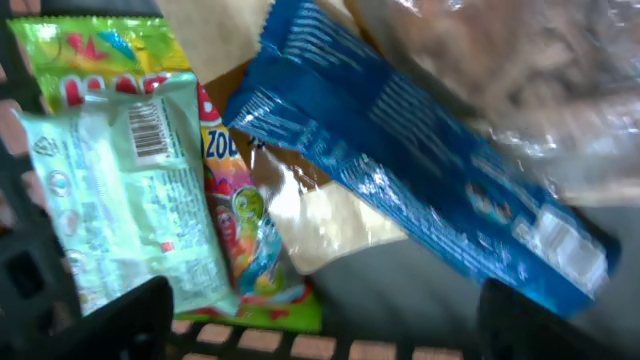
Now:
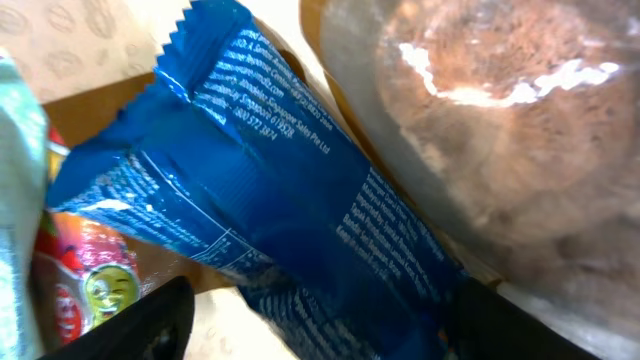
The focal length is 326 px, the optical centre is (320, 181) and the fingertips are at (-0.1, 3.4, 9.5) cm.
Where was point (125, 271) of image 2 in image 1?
[254, 191]
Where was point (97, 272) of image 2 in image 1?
[239, 192]
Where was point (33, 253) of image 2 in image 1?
[205, 192]
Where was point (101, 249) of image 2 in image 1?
[239, 178]
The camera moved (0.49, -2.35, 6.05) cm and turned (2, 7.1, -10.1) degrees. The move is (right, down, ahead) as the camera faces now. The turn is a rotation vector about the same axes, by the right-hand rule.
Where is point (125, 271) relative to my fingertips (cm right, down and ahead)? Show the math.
Same point in image 1: (254, 191)
Lens distortion: small
With the camera's turn undone = (254, 191) rotated by (-2, -7.1, 10.1) degrees = (209, 187)
Disparity in x = 209 - 125 = 84 px
Pixels from centre = 209 - 320 = -111 px
Depth = (focal length * move right - pixels from centre * move ahead) / disparity = (326 * 0.49 - (-111) * 6.05) / 84 = (159.74 - (-671.55)) / 84 = 831.29 / 84 = 9.9 cm
Right of the camera = (x - centre x) * depth / focal length = (125 - 320) * 9.9 / 326 = -5.9 cm
Down from the camera = (y - centre y) * depth / focal length = (271 - 181) * 9.9 / 326 = 2.7 cm
Offset = (right, down, depth) - fingertips = (-5.9, 2.7, 9.9) - (-0.1, 3.4, 9.5) = (-5.8, -0.7, 0.4) cm
Is that point where the fingertips would close? no
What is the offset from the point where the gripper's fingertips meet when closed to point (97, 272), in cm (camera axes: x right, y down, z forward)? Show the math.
Same point in image 1: (239, 192)
Lens distortion: small
With the camera's turn undone = (239, 192) rotated by (-2, -7.1, 10.1) degrees = (193, 185)
Disparity in x = 193 - 97 = 96 px
Pixels from centre = 193 - 320 = -127 px
Depth = (focal length * move right - pixels from centre * move ahead) / disparity = (326 * 0.49 - (-127) * 6.05) / 96 = (159.74 - (-768.35)) / 96 = 928.09 / 96 = 9.7 cm
Right of the camera = (x - centre x) * depth / focal length = (97 - 320) * 9.7 / 326 = -6.6 cm
Down from the camera = (y - centre y) * depth / focal length = (272 - 181) * 9.7 / 326 = 2.7 cm
Offset = (right, down, depth) - fingertips = (-6.6, 2.7, 9.7) - (-0.1, 3.4, 9.5) = (-6.5, -0.7, 0.2) cm
Is that point where the fingertips would close? no
